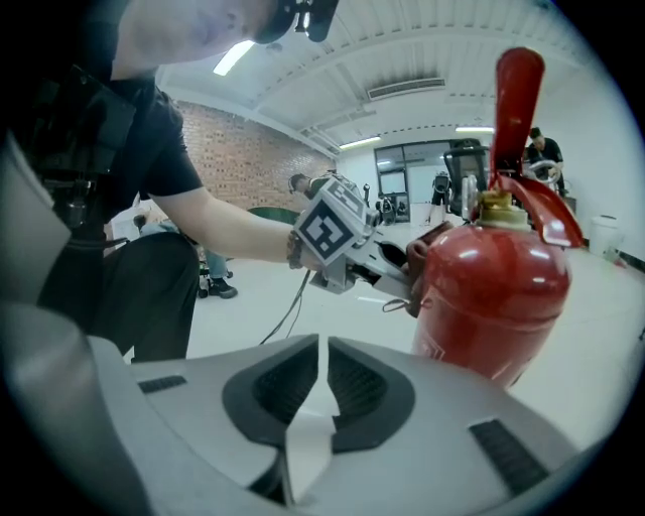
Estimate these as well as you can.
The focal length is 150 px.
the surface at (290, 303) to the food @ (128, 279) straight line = Food not visible
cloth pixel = (415, 261)
